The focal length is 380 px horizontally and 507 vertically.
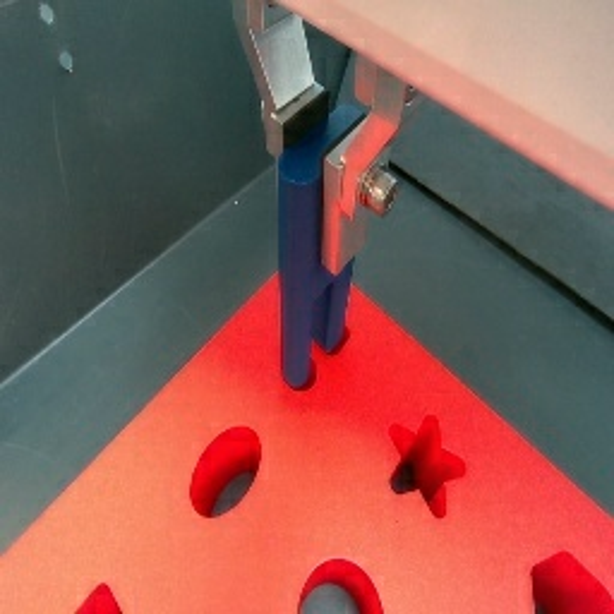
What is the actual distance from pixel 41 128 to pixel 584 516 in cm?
32.8

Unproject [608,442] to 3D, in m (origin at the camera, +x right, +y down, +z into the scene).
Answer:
(0.196, 0.065, 0.237)

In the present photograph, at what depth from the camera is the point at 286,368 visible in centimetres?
18.3

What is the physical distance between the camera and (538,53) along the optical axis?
0.060m

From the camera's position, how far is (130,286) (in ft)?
0.945

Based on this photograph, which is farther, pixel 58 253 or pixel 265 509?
pixel 58 253

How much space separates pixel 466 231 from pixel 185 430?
262 millimetres

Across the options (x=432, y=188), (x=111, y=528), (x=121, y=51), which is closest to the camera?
(x=111, y=528)

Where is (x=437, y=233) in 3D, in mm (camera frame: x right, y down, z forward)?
(118, -47, 321)

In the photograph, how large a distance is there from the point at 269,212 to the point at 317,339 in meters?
0.152

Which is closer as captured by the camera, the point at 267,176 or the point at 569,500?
the point at 569,500

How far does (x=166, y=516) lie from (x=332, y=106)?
326 millimetres

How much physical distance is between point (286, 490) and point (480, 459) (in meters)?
0.094

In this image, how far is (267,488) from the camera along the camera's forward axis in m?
0.171

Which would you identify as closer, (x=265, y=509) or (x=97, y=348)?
(x=265, y=509)

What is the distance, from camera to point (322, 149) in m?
0.125

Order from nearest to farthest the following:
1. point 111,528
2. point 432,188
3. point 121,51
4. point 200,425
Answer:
1. point 111,528
2. point 200,425
3. point 121,51
4. point 432,188

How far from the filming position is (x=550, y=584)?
0.172 m

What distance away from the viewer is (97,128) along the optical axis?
245 millimetres

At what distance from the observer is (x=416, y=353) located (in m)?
0.207

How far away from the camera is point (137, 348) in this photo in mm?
262

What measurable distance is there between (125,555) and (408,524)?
123 millimetres

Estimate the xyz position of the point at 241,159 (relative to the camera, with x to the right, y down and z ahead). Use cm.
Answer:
(-5.2, -9.8, 33.1)
